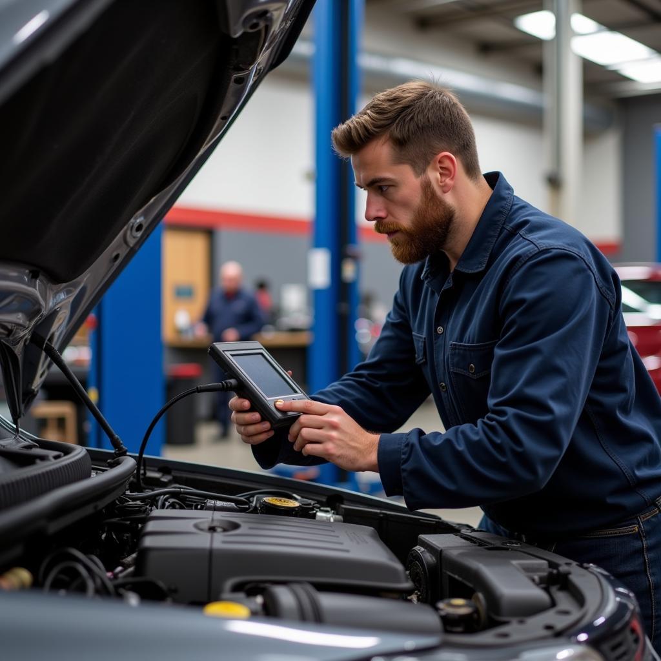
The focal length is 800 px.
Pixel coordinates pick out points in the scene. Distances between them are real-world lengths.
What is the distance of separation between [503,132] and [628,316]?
876 centimetres

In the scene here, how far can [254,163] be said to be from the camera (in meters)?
10.4

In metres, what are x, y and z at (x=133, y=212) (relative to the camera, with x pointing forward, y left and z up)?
(1.70, 0.42, 0.25)

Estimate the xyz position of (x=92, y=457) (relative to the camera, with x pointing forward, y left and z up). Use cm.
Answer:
(181, 54, -29)

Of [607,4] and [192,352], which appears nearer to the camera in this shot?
[192,352]

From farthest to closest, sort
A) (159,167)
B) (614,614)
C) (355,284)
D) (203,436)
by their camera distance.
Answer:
1. (203,436)
2. (355,284)
3. (159,167)
4. (614,614)

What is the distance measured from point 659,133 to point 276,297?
546 cm

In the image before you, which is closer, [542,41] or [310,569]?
[310,569]

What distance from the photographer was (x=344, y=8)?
15.0 ft

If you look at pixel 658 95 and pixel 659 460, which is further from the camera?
pixel 658 95

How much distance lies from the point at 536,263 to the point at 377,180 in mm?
353

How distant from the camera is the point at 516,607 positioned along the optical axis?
43.6 inches

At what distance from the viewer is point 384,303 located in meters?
12.6

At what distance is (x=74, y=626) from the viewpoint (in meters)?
0.84

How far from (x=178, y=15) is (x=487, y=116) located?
12.4 m

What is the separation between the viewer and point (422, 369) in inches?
69.4

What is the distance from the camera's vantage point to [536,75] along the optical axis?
13.9 metres

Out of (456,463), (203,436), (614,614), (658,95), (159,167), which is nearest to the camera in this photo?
(614,614)

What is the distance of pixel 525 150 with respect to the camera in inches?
555

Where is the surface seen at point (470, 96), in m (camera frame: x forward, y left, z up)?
(11.18, -1.95, 3.27)

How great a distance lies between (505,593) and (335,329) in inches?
142

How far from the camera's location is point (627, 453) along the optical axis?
1.47 metres

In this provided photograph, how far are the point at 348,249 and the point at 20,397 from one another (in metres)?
3.16
